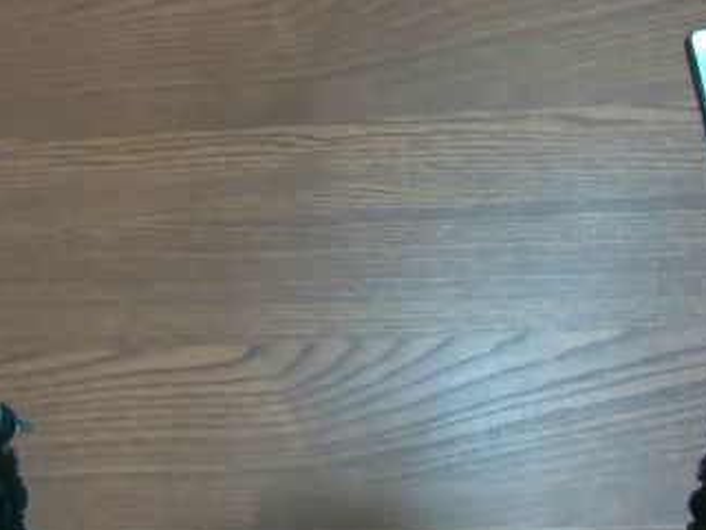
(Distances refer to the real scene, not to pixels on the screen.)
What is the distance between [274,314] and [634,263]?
0.248 meters

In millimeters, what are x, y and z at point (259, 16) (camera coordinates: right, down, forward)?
(-74, -197, 559)

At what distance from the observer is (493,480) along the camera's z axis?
0.459m

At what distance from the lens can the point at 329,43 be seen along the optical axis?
0.547 meters

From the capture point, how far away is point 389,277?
497 millimetres

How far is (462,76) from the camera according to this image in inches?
20.87

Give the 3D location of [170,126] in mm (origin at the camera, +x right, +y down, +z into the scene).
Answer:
(-138, -105, 541)

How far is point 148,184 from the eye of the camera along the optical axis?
531 mm

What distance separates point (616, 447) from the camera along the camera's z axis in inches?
17.99

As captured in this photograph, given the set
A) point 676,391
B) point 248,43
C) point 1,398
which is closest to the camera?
point 676,391

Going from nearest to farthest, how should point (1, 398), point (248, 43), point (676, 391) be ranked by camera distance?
point (676, 391), point (1, 398), point (248, 43)

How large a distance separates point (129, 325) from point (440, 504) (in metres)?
0.241

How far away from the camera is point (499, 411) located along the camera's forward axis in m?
0.469

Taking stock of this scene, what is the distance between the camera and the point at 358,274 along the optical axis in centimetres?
49.9

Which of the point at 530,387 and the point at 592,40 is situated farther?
the point at 592,40

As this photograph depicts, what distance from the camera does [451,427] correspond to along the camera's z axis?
1.539 ft

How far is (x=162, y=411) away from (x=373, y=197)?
0.205 metres

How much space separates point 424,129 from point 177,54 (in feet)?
0.671

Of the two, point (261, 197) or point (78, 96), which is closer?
point (261, 197)

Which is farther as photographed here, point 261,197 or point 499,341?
point 261,197

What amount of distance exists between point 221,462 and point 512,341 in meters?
0.207

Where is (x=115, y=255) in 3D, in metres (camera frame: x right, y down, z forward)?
(-0.170, -0.008, 0.519)

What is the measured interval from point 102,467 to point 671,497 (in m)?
0.364
